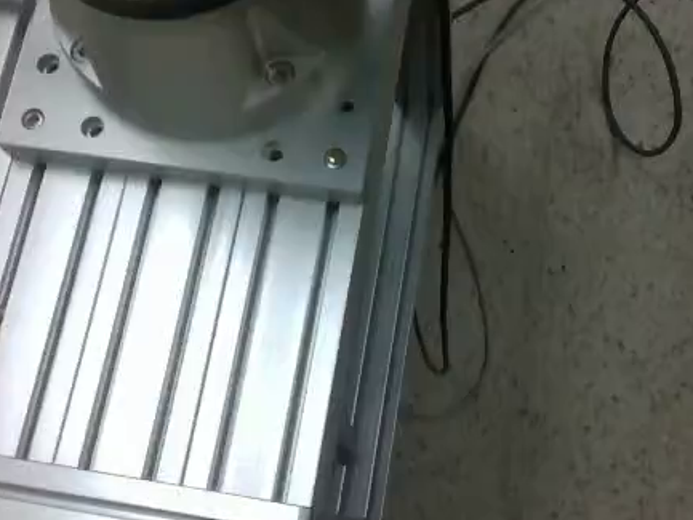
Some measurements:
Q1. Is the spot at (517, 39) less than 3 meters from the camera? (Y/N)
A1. Y

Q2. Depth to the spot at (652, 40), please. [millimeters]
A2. Its depth is about 1301 millimeters.

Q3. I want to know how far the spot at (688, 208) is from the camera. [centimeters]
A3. 123.5 centimeters, roughly.

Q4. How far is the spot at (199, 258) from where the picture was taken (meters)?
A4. Approximately 0.471 meters.

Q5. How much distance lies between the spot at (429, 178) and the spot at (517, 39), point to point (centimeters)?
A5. 29.3 centimeters or so.

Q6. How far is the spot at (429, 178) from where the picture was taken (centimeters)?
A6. Roughly 115.7 centimeters.

